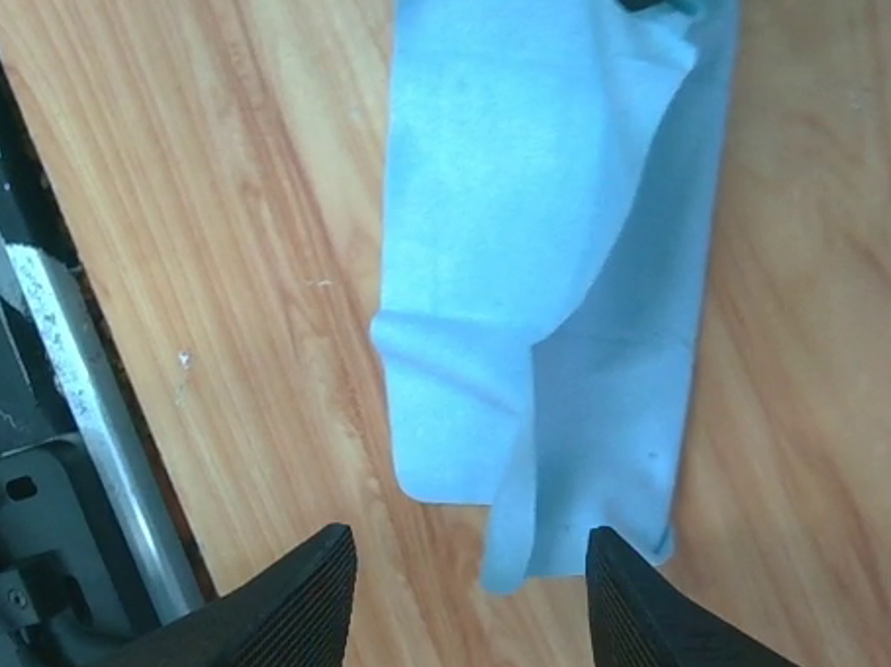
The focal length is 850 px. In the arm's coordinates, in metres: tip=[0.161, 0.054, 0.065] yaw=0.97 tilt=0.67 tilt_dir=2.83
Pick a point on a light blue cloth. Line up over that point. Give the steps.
Light blue cloth: pixel (557, 133)
Going straight down, the gripper lands at: (511, 489)
Offset right in the picture ≈ 0.007 m
Offset up in the picture ≈ 0.076 m
Picture right, in the arm's axes = (cos(yaw), sin(yaw)) = (cos(0.97), sin(0.97)) = (0.565, 0.825)
Picture up, in the arm's axes = (-sin(yaw), cos(yaw)) = (-0.825, 0.565)
Move = offset right · picture right + offset up · picture up = 0.007 · (0.565, 0.825) + 0.076 · (-0.825, 0.565) = (-0.059, 0.049) m
New position = tip + move = (0.161, 0.054) + (-0.059, 0.049) = (0.102, 0.103) m
Distance to move = √((-0.059)² + 0.049²) = 0.077 m
Lined up already (within 0.02 m)? 0.077 ≥ 0.02, so no
